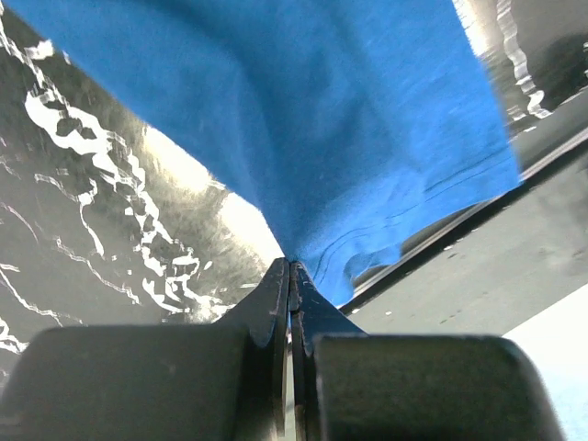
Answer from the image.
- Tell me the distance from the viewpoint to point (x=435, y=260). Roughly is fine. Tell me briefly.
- Approximately 11 inches.
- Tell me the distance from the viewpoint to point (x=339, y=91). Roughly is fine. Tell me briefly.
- Approximately 8 inches.
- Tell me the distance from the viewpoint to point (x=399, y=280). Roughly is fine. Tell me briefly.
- Approximately 11 inches.
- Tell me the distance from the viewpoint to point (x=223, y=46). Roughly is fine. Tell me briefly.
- Approximately 7 inches.
